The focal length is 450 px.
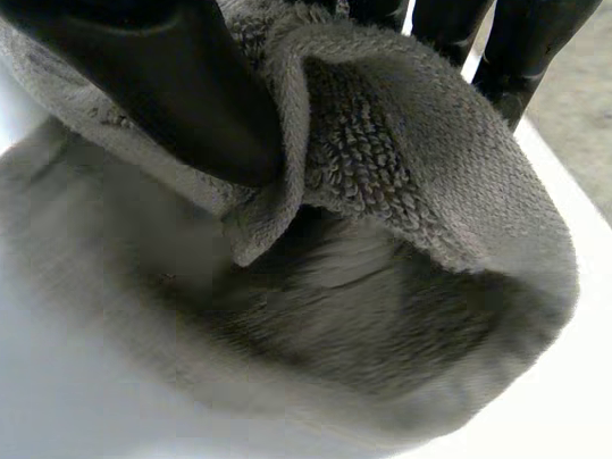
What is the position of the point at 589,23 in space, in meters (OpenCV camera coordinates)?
(0.366, -0.266, 0.554)

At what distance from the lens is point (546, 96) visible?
23.62 inches

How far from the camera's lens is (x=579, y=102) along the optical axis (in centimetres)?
57.5

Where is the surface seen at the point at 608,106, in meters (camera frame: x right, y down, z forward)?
(0.388, -0.158, 0.555)

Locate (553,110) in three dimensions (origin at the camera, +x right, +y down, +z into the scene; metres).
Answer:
(0.340, -0.163, 0.597)

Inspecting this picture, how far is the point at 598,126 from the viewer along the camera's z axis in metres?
0.564

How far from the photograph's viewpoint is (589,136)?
1.879 feet

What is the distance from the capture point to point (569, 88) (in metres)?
0.580

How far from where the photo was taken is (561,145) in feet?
1.953

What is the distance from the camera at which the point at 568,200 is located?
535 mm

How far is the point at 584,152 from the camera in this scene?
0.579m

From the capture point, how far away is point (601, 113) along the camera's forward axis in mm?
560
